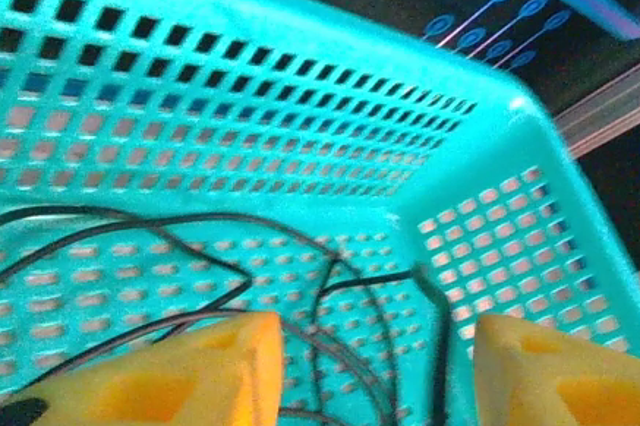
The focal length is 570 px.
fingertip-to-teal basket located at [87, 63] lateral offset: 8.7 cm to the left
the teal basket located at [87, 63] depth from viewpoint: 16.9 cm
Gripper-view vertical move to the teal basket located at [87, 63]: up
